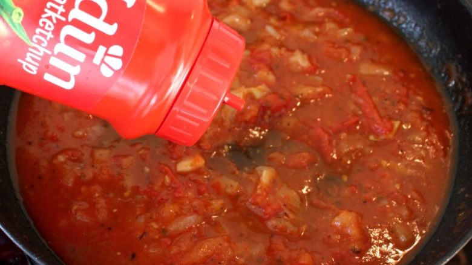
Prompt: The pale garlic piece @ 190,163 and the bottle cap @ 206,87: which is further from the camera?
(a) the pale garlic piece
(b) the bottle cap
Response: (a) the pale garlic piece

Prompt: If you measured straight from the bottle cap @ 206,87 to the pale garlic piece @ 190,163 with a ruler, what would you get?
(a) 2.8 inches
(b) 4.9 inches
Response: (a) 2.8 inches

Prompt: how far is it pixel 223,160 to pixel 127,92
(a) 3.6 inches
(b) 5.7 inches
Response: (a) 3.6 inches

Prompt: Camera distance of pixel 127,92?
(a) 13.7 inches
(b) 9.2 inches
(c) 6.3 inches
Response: (a) 13.7 inches

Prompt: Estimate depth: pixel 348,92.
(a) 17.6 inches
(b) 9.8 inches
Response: (a) 17.6 inches

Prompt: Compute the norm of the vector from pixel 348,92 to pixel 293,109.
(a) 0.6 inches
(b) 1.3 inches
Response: (b) 1.3 inches

